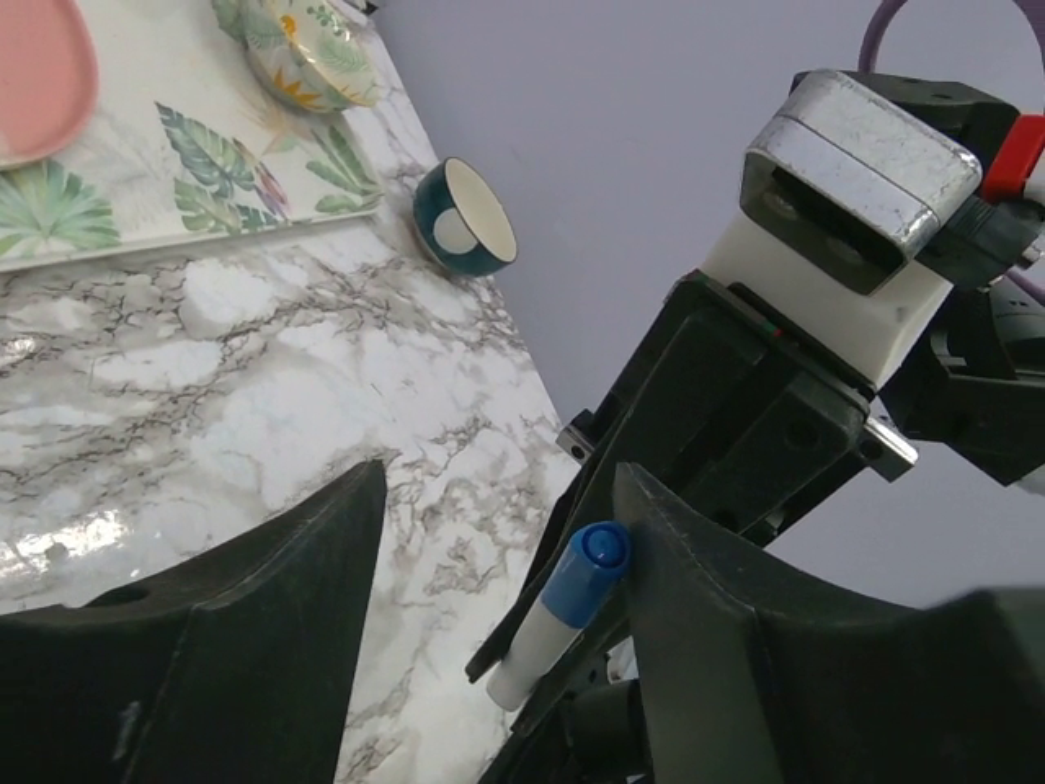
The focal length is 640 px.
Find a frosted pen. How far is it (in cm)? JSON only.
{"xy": [596, 556], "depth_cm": 12.7}
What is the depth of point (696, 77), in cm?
66.7
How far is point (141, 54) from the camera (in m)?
0.391
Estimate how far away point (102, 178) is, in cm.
33.0
